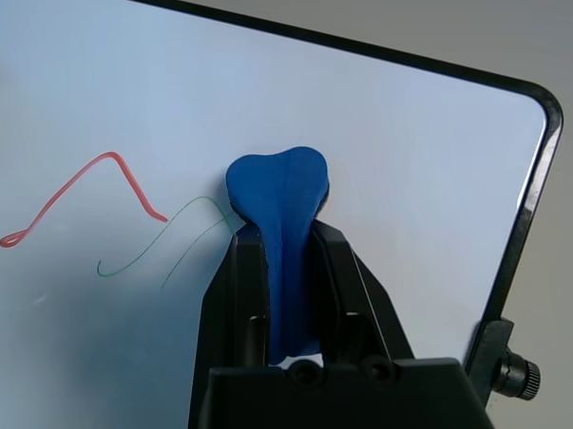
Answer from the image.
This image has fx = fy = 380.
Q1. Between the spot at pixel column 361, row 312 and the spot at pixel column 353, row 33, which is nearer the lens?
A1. It looks like the spot at pixel column 361, row 312 is nearer.

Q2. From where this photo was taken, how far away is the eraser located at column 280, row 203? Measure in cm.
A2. The camera is 14.1 cm from the eraser located at column 280, row 203.

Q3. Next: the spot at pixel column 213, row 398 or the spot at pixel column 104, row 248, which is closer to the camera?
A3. It's the spot at pixel column 213, row 398.

